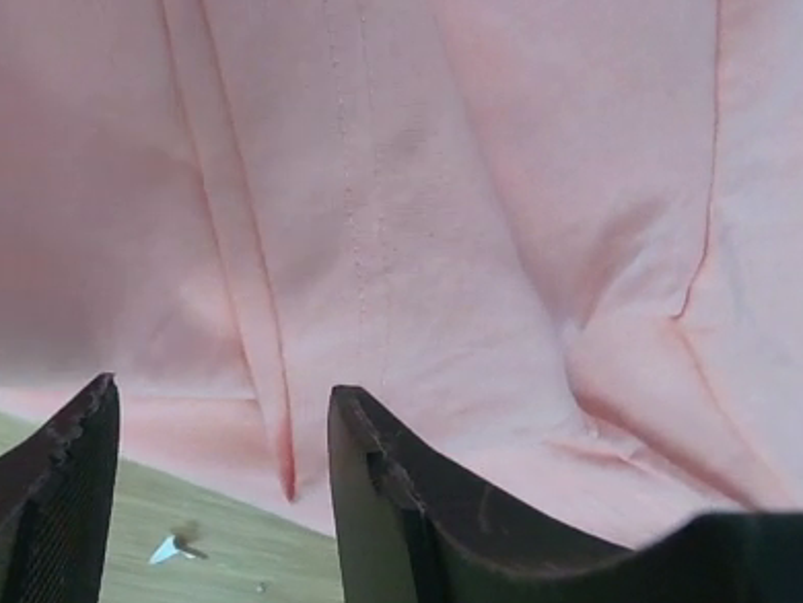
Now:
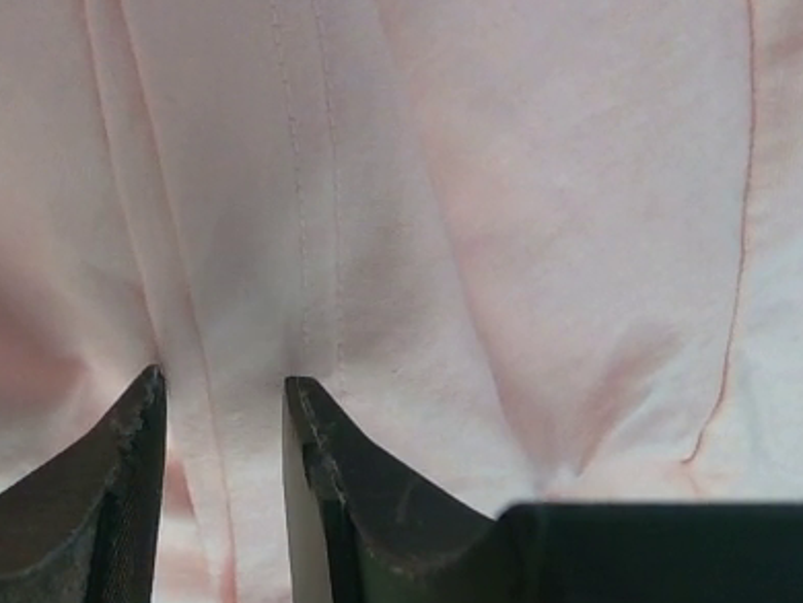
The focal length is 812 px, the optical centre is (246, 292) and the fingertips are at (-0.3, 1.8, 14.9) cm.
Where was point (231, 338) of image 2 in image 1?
[283, 219]
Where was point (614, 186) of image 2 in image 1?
[600, 59]
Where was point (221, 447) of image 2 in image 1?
[278, 323]
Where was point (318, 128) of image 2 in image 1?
[348, 9]
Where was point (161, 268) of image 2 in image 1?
[218, 152]
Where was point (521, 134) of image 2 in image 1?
[518, 14]
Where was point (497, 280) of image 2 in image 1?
[506, 151]
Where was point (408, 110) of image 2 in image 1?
out of view
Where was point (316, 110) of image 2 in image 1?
out of view
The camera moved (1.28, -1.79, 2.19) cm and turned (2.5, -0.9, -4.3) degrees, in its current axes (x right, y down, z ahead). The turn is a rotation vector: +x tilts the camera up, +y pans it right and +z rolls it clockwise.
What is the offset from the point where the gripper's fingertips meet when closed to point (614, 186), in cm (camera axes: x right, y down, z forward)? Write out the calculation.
In image 1: (600, 59)
Lens distortion: small
With the camera's turn undone = (600, 59) rotated by (-2.5, 0.9, 4.3) degrees = (627, 123)
Disparity in y = 123 - 186 = -63 px
Pixels from centre = 123 - 292 = -169 px
Depth = (focal length * move down - pixels from centre * move ahead) / disparity = (812 * (-1.79) - (-169) * 2.19) / (-63) = (-1453.48 - (-370.11)) / (-63) = -1083.37 / (-63) = 17.2 cm
Right of the camera = (x - centre x) * depth / focal length = (614 - 246) * 17.2 / 812 = 7.8 cm
Down from the camera = (y - centre y) * depth / focal length = (186 - 292) * 17.2 / 812 = -2.2 cm
Offset = (right, down, depth) - fingertips = (7.8, -2.2, 17.2) - (-0.3, 1.8, 14.9) = (8.1, -4.0, 2.3) cm
Would closing now pinch that exact spot? no
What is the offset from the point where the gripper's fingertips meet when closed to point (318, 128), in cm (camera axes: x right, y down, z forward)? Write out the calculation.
In image 1: (348, 9)
Lens distortion: small
With the camera's turn undone = (348, 9) rotated by (-2.5, 0.9, 4.3) degrees = (379, 56)
Disparity in y = 56 - 128 = -72 px
Pixels from centre = 56 - 292 = -236 px
Depth = (focal length * move down - pixels from centre * move ahead) / disparity = (812 * (-1.79) - (-236) * 2.19) / (-72) = (-1453.48 - (-516.84)) / (-72) = -936.64 / (-72) = 13.0 cm
Right of the camera = (x - centre x) * depth / focal length = (318 - 246) * 13.0 / 812 = 1.2 cm
Down from the camera = (y - centre y) * depth / focal length = (128 - 292) * 13.0 / 812 = -2.6 cm
Offset = (right, down, depth) - fingertips = (1.2, -2.6, 13.0) - (-0.3, 1.8, 14.9) = (1.5, -4.4, -1.9) cm
Would closing now pinch that exact spot? no
